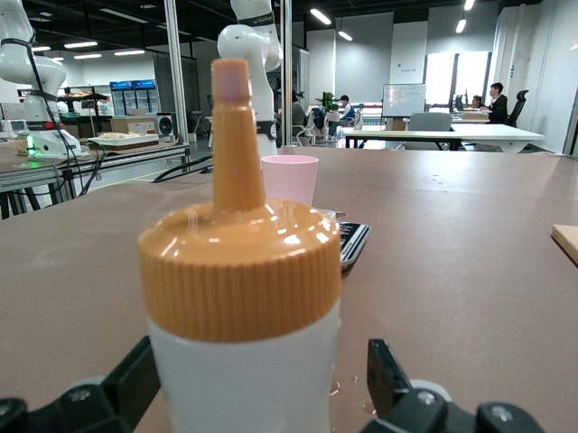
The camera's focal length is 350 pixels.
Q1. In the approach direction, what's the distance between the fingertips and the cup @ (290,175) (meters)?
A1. It's 0.287 meters.

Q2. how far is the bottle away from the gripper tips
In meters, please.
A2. Roughly 0.102 meters.

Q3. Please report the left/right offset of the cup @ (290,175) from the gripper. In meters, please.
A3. Just about 0.012 meters to the right.

